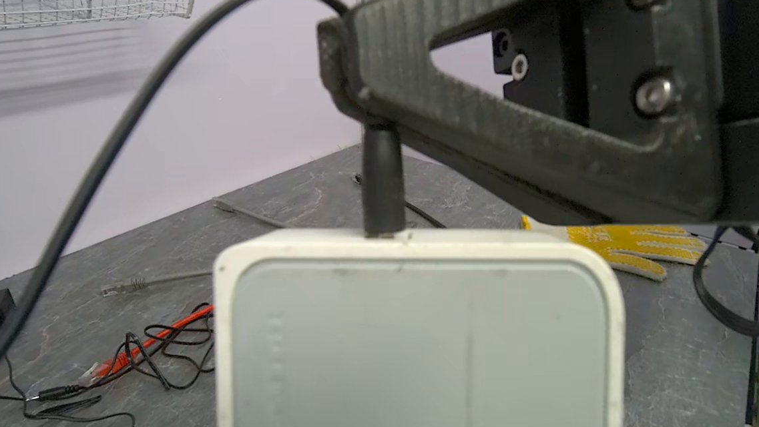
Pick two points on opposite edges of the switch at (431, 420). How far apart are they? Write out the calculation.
True size ≈ 7.0 cm
Edge pixels: (217, 420), (623, 420)
Apparent size = 623 - 217 = 406 px
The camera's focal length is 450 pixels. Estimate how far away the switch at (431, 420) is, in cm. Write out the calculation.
Depth = focal length * true size / apparent size = 450 * 7.0 / 406 = 7.8 cm
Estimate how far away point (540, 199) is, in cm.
10.7
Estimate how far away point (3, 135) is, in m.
0.52
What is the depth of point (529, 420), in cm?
7.6
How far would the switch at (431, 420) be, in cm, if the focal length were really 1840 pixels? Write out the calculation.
Depth = focal length * true size / apparent size = 1840 * 7.0 / 406 = 31.7 cm
